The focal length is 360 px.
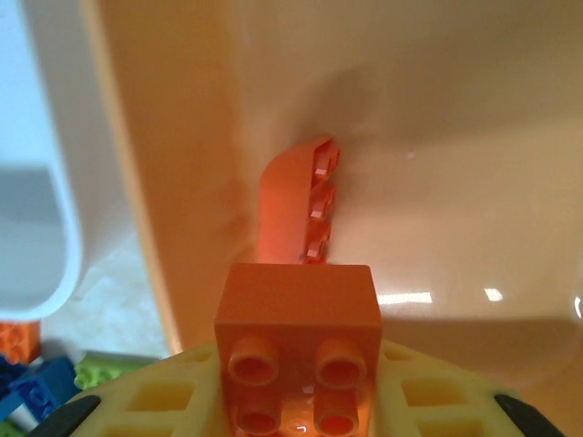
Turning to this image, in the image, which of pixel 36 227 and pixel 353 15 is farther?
pixel 36 227

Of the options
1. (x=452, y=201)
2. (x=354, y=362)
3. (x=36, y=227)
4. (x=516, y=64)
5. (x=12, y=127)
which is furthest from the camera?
(x=36, y=227)

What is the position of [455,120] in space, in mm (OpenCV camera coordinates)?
(61, -38, 132)

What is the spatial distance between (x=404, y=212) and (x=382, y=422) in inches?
3.95

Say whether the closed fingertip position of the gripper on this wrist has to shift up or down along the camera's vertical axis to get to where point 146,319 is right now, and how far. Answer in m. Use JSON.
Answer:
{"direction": "down", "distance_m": 0.023}

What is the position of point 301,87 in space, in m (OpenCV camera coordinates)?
(0.004, -0.053, 0.142)

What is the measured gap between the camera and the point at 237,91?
0.14 meters

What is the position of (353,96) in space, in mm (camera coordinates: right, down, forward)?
(24, -49, 138)

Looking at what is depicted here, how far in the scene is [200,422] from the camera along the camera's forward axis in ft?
0.19

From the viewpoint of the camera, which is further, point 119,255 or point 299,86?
point 119,255

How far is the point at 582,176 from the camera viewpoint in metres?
0.13

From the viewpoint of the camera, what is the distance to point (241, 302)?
0.235ft

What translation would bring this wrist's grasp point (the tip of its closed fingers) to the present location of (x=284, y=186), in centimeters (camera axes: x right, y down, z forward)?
(-0.3, -4.8, 3.3)

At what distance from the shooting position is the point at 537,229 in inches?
5.40

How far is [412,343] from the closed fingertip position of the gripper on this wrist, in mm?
96

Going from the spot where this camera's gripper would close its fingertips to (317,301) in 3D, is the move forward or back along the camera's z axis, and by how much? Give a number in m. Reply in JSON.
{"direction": "back", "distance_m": 0.022}

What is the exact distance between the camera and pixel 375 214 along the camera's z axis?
5.98 inches

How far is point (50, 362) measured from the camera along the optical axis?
0.24 metres

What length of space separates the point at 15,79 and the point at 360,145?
173mm

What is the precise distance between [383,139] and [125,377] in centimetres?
11.7

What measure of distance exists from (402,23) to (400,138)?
0.133 feet

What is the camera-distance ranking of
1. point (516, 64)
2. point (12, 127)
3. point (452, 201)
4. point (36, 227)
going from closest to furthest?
1. point (516, 64)
2. point (452, 201)
3. point (12, 127)
4. point (36, 227)

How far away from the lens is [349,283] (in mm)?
75

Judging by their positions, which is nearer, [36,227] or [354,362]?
[354,362]

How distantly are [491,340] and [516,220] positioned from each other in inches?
2.20

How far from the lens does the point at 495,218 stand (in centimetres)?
14.0

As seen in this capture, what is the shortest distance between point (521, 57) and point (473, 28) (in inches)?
0.75
